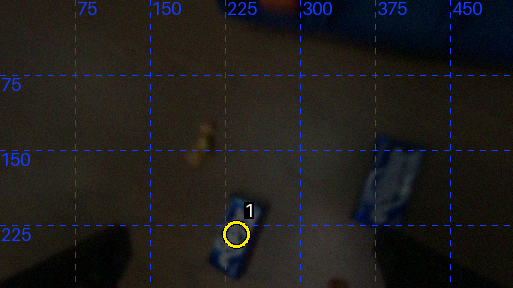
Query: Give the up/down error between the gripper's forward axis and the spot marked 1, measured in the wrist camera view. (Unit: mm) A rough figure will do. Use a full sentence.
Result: To line the gripper up with the spot marked 1 in its own frame, it must move 118 millimeters down.
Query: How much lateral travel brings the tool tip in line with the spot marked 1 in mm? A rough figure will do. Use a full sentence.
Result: The arm's lateral step to align the jaws with the spot marked 1 is 20 millimeters left.
